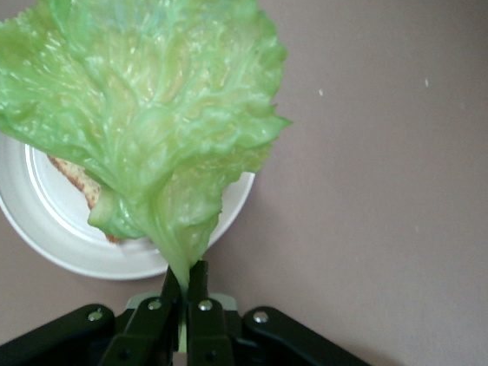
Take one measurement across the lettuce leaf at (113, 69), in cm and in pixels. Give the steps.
True size: about 9.4 cm
Edges: (25, 10), (259, 168)
Size in pixels = sqrt((259 - 25)^2 + (168 - 10)^2) = 282 px
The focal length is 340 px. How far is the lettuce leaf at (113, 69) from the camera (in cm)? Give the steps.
Distance from the camera = focal length * true size / size in pixels = 340 * 9.4 / 282 = 11.3 cm
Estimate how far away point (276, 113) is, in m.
0.26
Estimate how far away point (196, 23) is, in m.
0.11
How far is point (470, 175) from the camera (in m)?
0.26
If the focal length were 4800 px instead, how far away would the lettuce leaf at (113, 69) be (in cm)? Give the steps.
Distance from the camera = focal length * true size / size in pixels = 4800 * 9.4 / 282 = 160.0 cm
